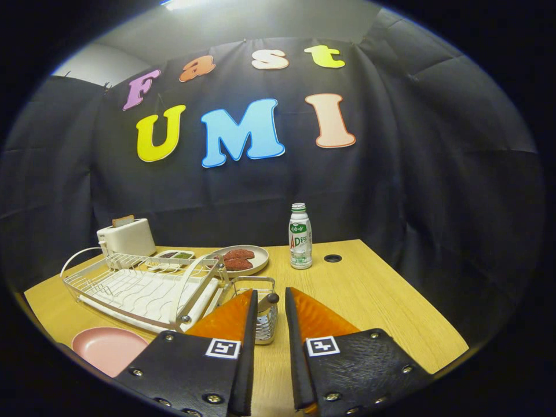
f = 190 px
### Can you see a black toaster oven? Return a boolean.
false

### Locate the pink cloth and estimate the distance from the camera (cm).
pink cloth not found

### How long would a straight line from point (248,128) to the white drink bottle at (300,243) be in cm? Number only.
53.8

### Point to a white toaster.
(127,236)

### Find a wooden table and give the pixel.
(370,295)

